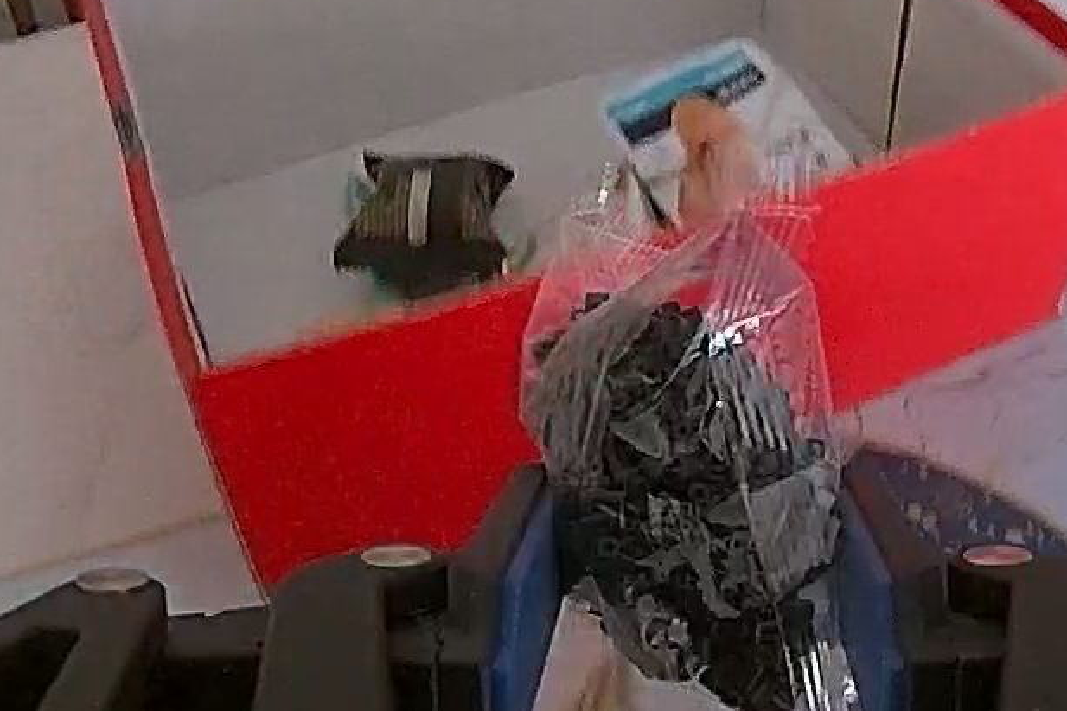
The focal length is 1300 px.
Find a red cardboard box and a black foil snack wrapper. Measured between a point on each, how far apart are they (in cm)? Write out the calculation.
Red cardboard box: at (462, 4), depth ≈ 49.1 cm
Black foil snack wrapper: at (673, 364), depth ≈ 14.0 cm
Offset in the image plane ≈ 12.3 cm
Depth offset = 49.1 - 14.0 = 35.1 cm
Straight-line distance = √(offset in the image plane² + depth offset²) = √(12.3² + 35.1²) = 37.2 cm
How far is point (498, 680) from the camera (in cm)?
10.0
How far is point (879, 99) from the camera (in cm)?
49.9
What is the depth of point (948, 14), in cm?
44.0
